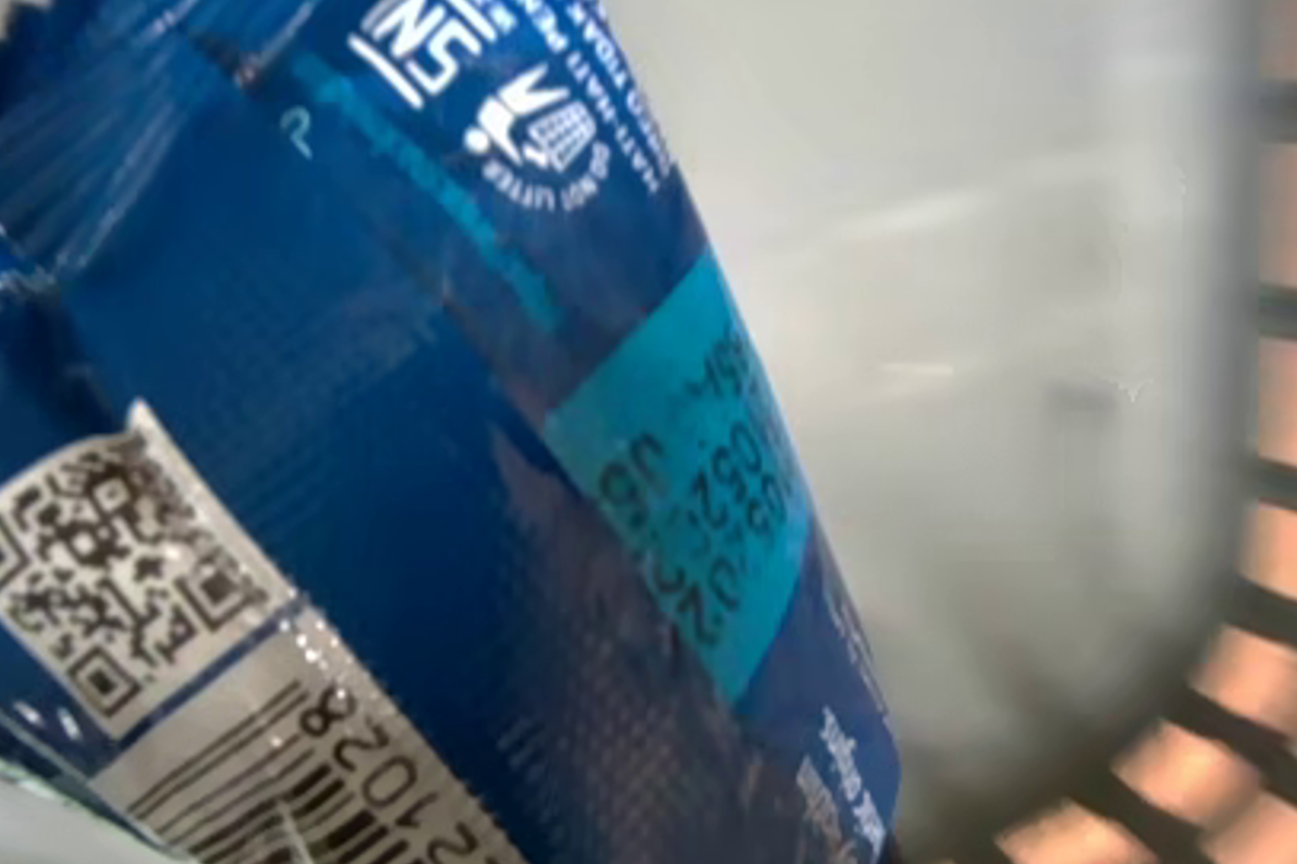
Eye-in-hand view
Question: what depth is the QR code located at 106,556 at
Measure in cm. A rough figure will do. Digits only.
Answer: 5

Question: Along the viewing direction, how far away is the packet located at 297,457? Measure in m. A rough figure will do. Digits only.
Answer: 0.05

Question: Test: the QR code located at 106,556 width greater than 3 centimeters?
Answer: No.

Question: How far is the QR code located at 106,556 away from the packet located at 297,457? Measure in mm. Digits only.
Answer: 10

